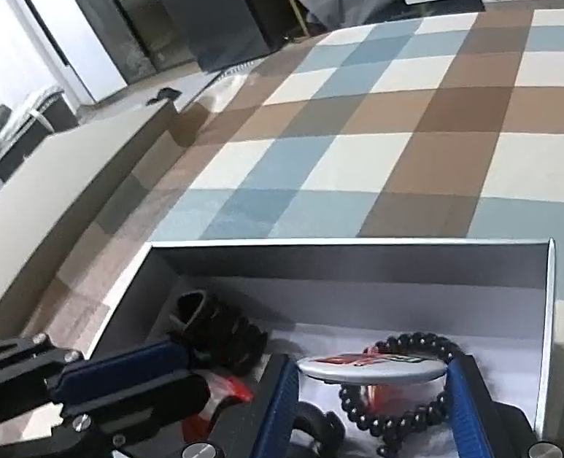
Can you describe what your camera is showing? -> Black and blue gripper fingers hold a flat silvery object with red markings over an open box containing a black beaded bracelet and other dark items, with a checked cloth behind.
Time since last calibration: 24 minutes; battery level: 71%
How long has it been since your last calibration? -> 24 minutes
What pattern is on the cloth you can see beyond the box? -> Large checks, or plaid
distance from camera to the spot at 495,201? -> 0.225 m
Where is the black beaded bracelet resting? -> Inside the open box
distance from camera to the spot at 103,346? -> 0.194 m
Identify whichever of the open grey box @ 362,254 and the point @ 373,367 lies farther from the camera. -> the open grey box
